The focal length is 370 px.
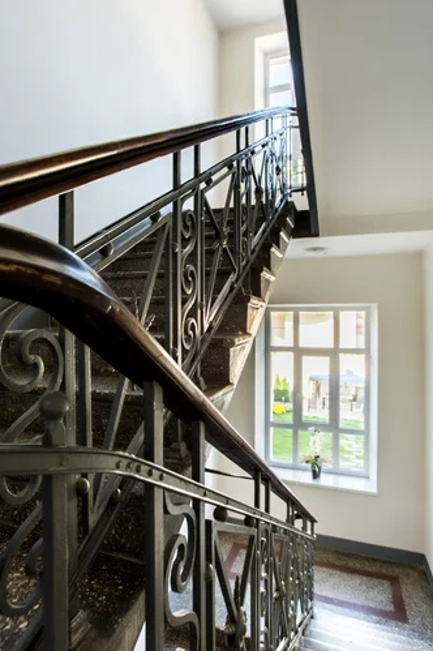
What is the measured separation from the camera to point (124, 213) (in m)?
2.79

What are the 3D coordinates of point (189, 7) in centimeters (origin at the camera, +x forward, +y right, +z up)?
(381, -28, 331)

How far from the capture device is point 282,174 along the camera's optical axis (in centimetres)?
291

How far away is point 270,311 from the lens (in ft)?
15.4

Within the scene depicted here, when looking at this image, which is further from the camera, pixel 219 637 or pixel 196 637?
pixel 219 637

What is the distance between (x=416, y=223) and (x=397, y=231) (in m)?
0.14

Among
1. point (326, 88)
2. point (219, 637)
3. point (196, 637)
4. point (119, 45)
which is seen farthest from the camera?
point (119, 45)

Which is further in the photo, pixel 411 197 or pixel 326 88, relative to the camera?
pixel 411 197

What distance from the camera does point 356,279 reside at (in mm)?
4226

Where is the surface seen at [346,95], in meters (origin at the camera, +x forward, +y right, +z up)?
(2.17, 0.76, 1.35)

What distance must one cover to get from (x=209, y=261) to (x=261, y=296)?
350mm

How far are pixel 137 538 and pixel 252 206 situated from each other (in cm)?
184

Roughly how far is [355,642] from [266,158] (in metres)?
3.16

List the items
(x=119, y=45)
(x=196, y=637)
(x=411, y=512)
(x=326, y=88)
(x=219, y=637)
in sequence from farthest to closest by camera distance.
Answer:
1. (x=411, y=512)
2. (x=119, y=45)
3. (x=326, y=88)
4. (x=219, y=637)
5. (x=196, y=637)

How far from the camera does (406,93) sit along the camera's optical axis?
2113 mm

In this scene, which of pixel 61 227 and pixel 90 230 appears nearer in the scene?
pixel 61 227

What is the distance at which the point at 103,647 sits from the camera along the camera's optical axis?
0.72 metres

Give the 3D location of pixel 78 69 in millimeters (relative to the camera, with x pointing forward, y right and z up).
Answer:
(2301, -865, 1609)

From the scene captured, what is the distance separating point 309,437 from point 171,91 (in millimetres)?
4136

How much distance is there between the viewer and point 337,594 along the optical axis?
3546 mm

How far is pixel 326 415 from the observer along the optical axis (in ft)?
15.1

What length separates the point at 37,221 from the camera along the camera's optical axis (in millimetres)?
2028

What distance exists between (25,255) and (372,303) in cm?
428
